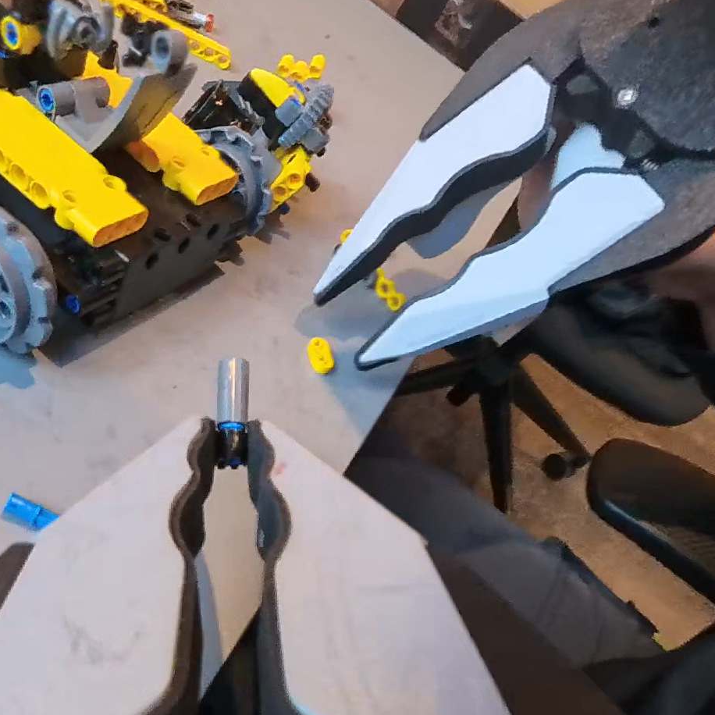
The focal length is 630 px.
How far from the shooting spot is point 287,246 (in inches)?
11.39

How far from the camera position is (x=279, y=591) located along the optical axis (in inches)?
3.23

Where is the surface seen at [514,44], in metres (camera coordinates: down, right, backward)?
(-0.102, 0.047, -0.258)

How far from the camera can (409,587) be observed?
0.282ft

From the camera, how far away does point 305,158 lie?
28.0 centimetres

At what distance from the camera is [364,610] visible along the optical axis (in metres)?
0.080

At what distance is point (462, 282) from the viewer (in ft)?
0.759

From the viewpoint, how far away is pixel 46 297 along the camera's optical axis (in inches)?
6.12

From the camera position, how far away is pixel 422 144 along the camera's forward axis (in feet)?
0.828

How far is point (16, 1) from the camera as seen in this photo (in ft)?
0.592
